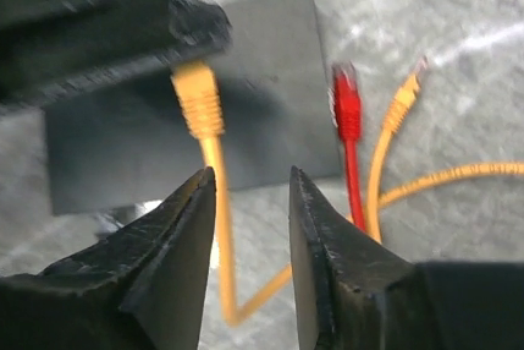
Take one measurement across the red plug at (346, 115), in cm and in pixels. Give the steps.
Physical size ≈ 7.7 cm
Edges: (345, 64), (349, 203)
Size in pixels = √((349 - 345)² + (203 - 64)²) = 139 px
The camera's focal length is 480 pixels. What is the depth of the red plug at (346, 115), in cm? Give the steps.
Distance = focal length × physical size / size in pixels = 480 × 7.7 / 139 = 26.6 cm
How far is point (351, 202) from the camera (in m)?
0.245
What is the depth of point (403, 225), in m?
0.257
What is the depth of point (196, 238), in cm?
11.8
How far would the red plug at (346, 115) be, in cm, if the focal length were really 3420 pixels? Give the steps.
Distance = focal length × physical size / size in pixels = 3420 × 7.7 / 139 = 189.5 cm
